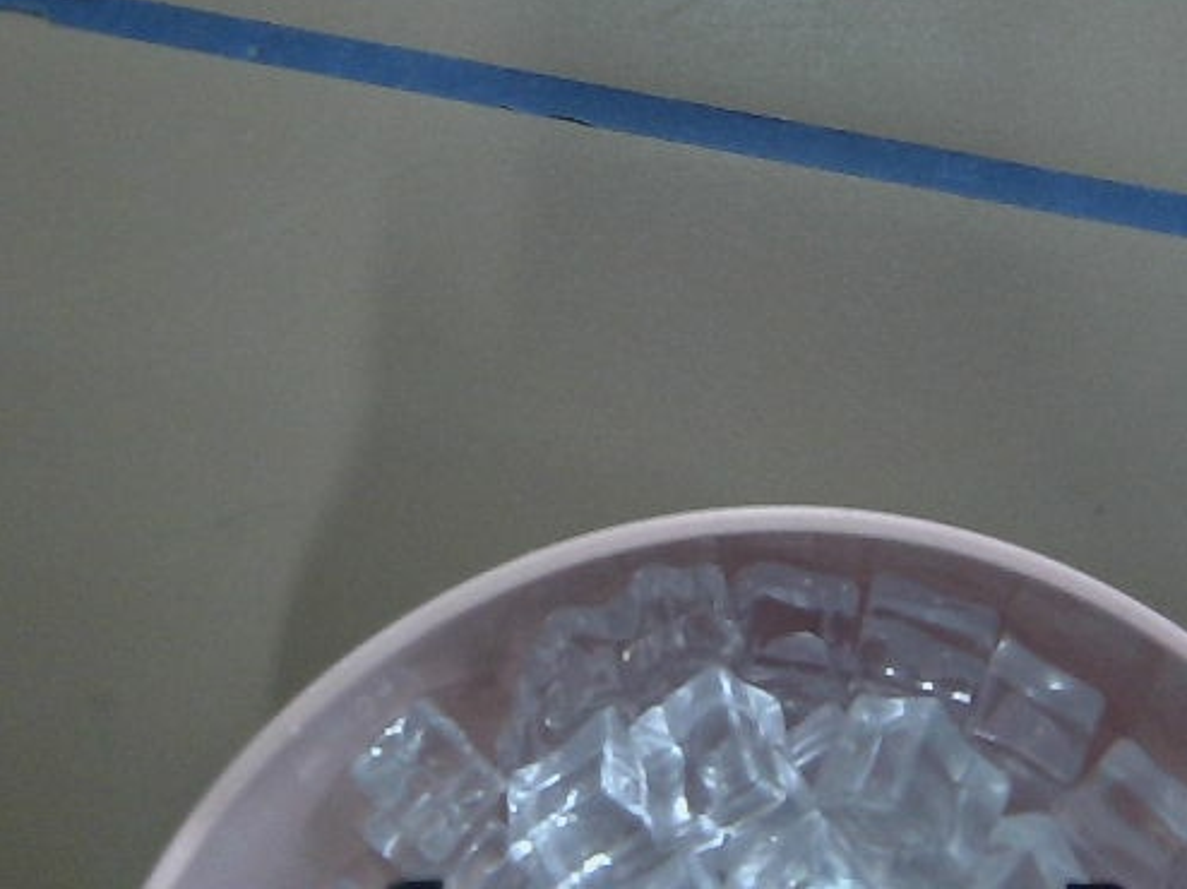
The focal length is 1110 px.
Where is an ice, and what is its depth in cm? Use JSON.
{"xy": [436, 791], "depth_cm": 20.3}
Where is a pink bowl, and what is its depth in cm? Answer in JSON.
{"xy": [275, 822], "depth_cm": 17.8}
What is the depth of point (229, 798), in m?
0.15
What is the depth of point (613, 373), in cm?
25.7
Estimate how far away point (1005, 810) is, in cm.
19.5
